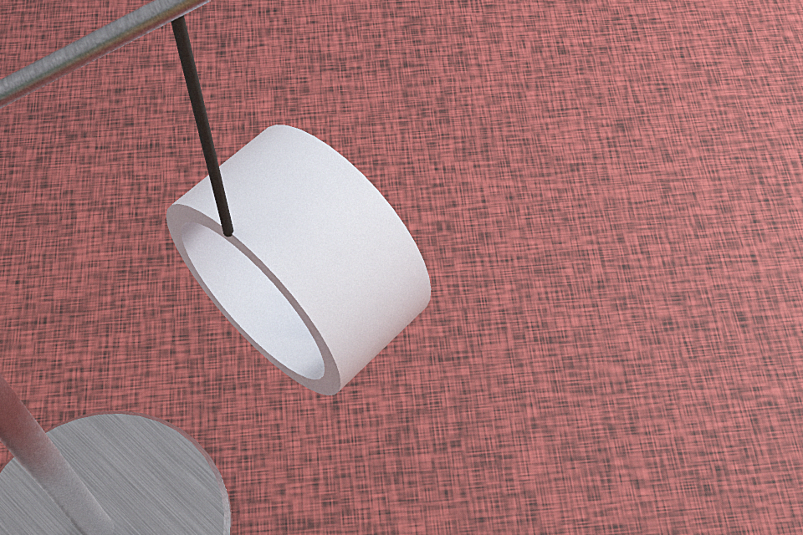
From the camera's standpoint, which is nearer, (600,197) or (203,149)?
(203,149)

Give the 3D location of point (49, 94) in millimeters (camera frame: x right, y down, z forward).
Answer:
(-234, -115, 711)

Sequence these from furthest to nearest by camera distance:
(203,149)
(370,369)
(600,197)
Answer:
(600,197) > (370,369) > (203,149)

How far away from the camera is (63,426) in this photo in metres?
0.579

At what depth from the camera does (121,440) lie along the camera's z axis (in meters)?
0.576

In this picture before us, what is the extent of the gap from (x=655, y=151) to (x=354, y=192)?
1.234 ft

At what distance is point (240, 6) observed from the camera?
75.2cm

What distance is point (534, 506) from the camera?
57.5cm

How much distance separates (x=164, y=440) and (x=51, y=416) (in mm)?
71

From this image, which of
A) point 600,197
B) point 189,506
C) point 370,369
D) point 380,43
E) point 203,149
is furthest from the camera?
point 380,43

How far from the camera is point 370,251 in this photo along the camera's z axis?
1.205 feet

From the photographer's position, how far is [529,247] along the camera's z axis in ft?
2.152

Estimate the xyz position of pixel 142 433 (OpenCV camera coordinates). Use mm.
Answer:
(-140, 90, 578)

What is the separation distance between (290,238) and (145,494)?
10.24 inches

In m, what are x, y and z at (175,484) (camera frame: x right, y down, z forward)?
(-0.119, 0.115, 0.564)

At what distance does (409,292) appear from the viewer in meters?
0.383

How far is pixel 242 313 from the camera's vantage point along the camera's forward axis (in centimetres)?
43.2

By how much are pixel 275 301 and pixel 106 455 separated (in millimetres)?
192

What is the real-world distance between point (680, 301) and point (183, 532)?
31.5 cm

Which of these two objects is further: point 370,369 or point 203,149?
point 370,369

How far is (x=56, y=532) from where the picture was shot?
0.550 m

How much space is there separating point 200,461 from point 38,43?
336 mm

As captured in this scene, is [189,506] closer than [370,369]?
Yes
